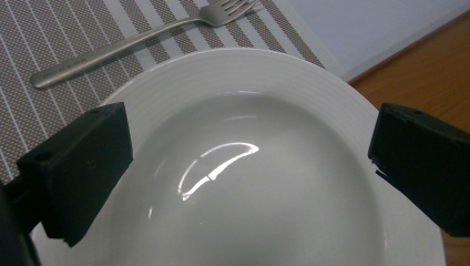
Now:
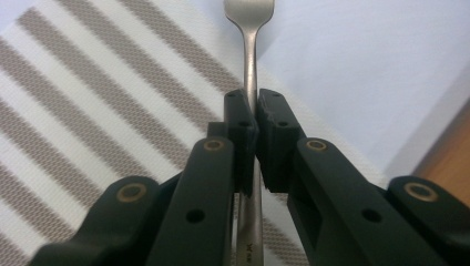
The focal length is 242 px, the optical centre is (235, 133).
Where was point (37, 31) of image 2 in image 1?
out of view
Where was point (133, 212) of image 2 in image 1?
on the gripper
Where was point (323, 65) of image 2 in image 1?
[325, 12]
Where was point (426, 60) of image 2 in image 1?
[386, 30]
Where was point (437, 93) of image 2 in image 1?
[391, 48]
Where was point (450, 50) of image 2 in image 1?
[401, 31]
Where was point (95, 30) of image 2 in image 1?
out of view
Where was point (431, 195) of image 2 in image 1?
on the gripper
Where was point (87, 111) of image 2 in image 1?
out of view
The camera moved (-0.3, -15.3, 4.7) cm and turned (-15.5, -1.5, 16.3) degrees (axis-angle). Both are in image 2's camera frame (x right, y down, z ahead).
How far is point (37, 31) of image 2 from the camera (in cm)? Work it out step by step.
Same point in image 1: out of view, so can't triangulate
Depth ≈ 12.7 cm
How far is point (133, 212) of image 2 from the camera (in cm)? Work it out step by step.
Same point in image 1: it moves with the camera, so can't triangulate
Depth ≈ 5.7 cm
